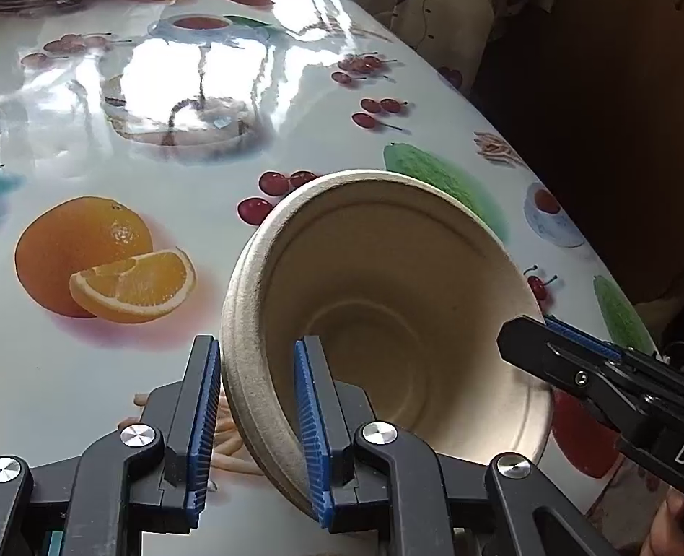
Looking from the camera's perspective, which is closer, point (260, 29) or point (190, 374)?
point (190, 374)

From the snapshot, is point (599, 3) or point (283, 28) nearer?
point (283, 28)

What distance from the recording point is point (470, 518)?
74 millimetres

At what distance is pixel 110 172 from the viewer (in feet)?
0.659

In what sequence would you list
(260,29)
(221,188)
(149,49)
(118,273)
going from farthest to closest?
(260,29) > (149,49) > (221,188) > (118,273)

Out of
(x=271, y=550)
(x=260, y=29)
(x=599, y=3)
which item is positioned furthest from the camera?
(x=599, y=3)

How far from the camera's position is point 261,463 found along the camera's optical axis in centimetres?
10.7

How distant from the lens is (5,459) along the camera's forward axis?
0.197 feet

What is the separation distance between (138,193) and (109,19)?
0.203 m

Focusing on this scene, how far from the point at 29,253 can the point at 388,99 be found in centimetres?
29.5

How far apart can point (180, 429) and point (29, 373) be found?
10.2 centimetres

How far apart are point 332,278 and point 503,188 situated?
0.724 feet

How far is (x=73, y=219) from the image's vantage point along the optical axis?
177 millimetres

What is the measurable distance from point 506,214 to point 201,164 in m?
0.221

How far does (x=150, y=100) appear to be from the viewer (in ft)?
0.797

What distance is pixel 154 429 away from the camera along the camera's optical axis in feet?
0.257

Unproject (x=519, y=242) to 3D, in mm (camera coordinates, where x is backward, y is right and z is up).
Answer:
(-306, 131, 23)

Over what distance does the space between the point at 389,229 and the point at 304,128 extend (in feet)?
0.459

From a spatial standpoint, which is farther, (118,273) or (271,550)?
(118,273)

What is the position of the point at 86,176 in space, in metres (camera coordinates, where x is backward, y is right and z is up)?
(-0.193, -0.128, 0.050)

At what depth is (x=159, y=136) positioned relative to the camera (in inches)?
8.97

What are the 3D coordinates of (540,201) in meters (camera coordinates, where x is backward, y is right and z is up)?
(-0.348, 0.172, 0.060)

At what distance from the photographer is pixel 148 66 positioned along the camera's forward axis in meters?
0.261
